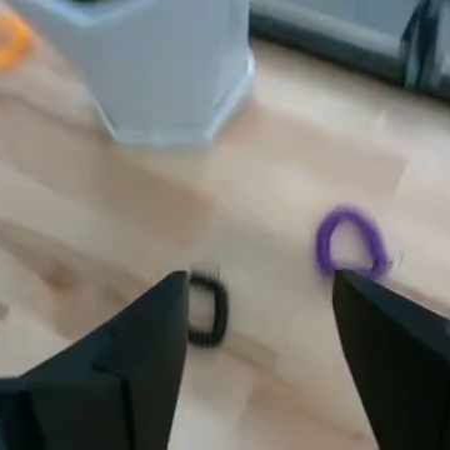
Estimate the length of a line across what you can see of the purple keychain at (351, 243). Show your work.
Real size ≈ 4.5 cm
Edge pixels: (316, 243), (383, 243)
Size in the image = 383 - 316 = 67 px
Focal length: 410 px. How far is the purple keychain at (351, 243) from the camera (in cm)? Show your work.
Distance = focal length × real size / size in the image = 410 × 4.5 / 67 = 27.5 cm
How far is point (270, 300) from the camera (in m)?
0.272
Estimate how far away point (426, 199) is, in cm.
28.7
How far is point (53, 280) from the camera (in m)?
0.287
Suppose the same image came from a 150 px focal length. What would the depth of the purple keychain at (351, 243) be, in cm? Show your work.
Distance = focal length × real size / size in the image = 150 × 4.5 / 67 = 10.1 cm
